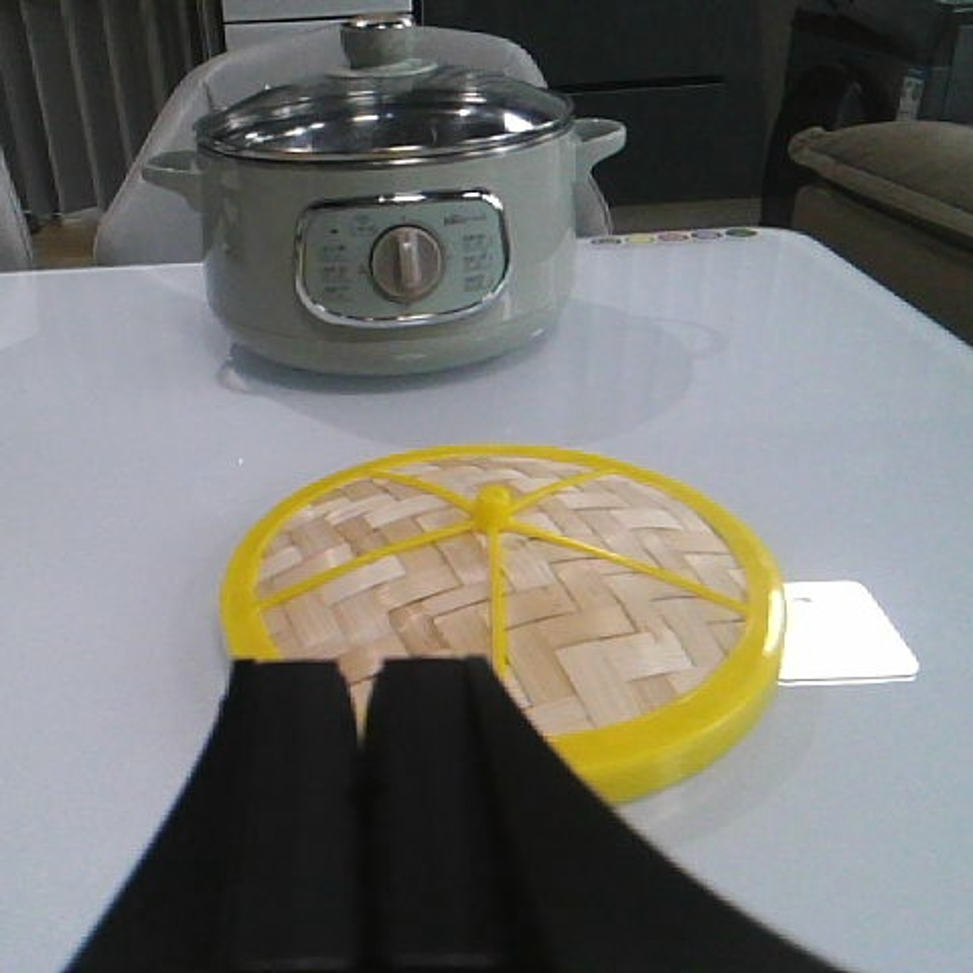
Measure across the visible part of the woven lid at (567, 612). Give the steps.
Actual span ≈ 21.6 cm
Endpoints: (275, 510), (772, 684)
Span in pixels = sqrt((772 - 275)^2 + (684 - 510)^2) = 527 px
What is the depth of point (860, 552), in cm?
43.6
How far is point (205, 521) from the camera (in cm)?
49.0
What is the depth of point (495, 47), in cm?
98.1
